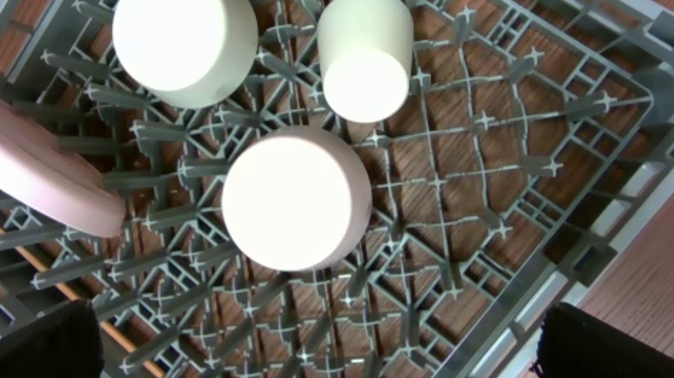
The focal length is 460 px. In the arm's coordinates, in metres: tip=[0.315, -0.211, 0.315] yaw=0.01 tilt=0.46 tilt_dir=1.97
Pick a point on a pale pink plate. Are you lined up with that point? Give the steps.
Pale pink plate: at (2, 145)
Where the gripper would land: (389, 197)
Offset right in the image ≈ -0.224 m
Offset up in the image ≈ 0.041 m
Image right, in the arm's axes = (cos(yaw), sin(yaw)) = (cos(0.01), sin(0.01)) = (1.000, 0.010)
Image up, in the arm's axes = (-sin(yaw), cos(yaw)) = (-0.010, 1.000)
Move = offset right × image right + offset up × image up = -0.224 × (1.000, 0.010) + 0.041 × (-0.010, 1.000) = (-0.224, 0.039) m
Target = tip + move = (0.315, -0.211) + (-0.224, 0.039) = (0.091, -0.172) m
Distance to move = √((-0.224)² + 0.039²) = 0.227 m
Lined up (within 0.02 m)? 0.227 ≥ 0.02, so no
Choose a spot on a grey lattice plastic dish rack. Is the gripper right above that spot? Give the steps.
Grey lattice plastic dish rack: at (438, 286)
Where the gripper would land: (389, 197)
Offset right in the image ≈ 0.042 m
Offset up in the image ≈ -0.074 m
Image right, in the arm's axes = (cos(yaw), sin(yaw)) = (cos(0.01), sin(0.01)) = (1.000, 0.010)
Image up, in the arm's axes = (-sin(yaw), cos(yaw)) = (-0.010, 1.000)
Move = offset right × image right + offset up × image up = 0.042 × (1.000, 0.010) + (-0.074) × (-0.010, 1.000) = (0.043, -0.074) m
Target = tip + move = (0.315, -0.211) + (0.043, -0.074) = (0.358, -0.285) m
Distance to move = √(0.043² + (-0.074)²) = 0.086 m
Lined up (within 0.02 m)? 0.086 ≥ 0.02, so no
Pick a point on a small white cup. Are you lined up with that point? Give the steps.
Small white cup: at (185, 33)
Where the gripper would land: (389, 197)
Offset right in the image ≈ -0.152 m
Offset up in the image ≈ 0.130 m
Image right, in the arm's axes = (cos(yaw), sin(yaw)) = (cos(0.01), sin(0.01)) = (1.000, 0.010)
Image up, in the arm's axes = (-sin(yaw), cos(yaw)) = (-0.010, 1.000)
Move = offset right × image right + offset up × image up = -0.152 × (1.000, 0.010) + 0.130 × (-0.010, 1.000) = (-0.153, 0.128) m
Target = tip + move = (0.315, -0.211) + (-0.153, 0.128) = (0.162, -0.083) m
Distance to move = √((-0.153)² + 0.128²) = 0.199 m
Lined up (within 0.02 m)? 0.199 ≥ 0.02, so no
